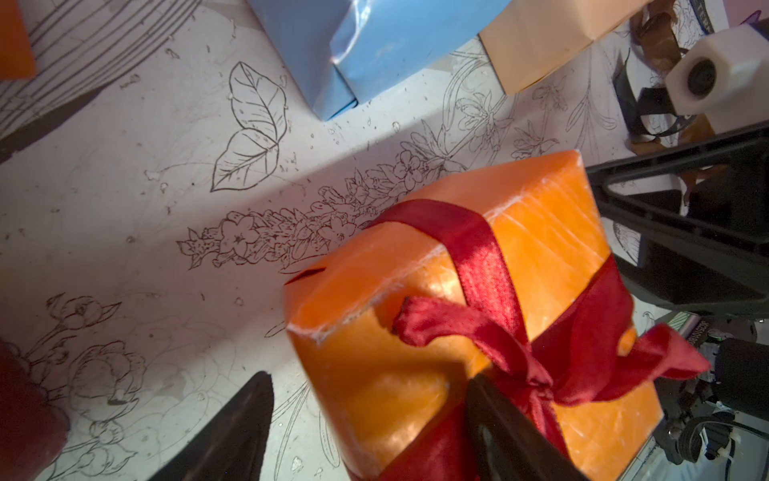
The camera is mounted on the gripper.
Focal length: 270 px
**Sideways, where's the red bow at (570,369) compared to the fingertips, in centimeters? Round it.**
right by 7

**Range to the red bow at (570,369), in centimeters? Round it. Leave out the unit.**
9

